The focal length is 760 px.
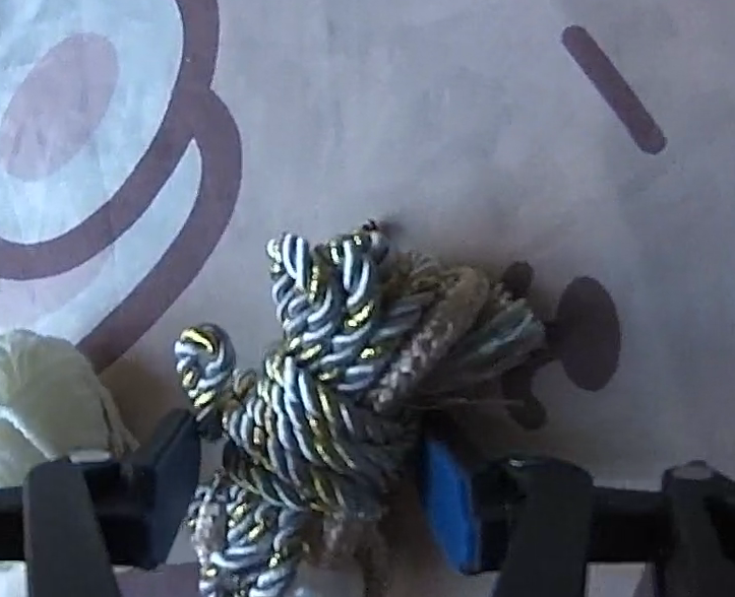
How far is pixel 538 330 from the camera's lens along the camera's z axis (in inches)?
5.40

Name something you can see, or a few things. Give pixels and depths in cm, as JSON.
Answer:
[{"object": "yarn ball", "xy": [17, 400], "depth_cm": 15.8}]

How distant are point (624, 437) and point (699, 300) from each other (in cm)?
3.4

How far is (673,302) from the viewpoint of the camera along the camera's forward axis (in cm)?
15.5

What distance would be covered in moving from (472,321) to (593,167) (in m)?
0.058

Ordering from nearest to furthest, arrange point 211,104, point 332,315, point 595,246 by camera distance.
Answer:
1. point 332,315
2. point 595,246
3. point 211,104

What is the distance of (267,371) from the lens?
13.0cm

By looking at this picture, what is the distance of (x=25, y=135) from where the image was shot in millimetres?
213

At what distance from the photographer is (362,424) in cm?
12.6

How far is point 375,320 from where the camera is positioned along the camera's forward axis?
0.125 meters

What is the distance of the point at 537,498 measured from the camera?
8.7 centimetres

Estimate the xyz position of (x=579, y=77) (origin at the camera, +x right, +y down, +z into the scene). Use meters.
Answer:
(0.050, -0.050, 0.165)

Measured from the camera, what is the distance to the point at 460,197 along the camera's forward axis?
0.562 feet

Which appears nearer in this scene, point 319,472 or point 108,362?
point 319,472

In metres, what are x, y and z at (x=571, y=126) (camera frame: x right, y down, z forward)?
(0.047, -0.038, 0.165)

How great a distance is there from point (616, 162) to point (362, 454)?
0.087 metres

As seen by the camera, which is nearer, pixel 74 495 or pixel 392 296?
pixel 74 495

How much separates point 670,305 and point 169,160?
0.430 ft
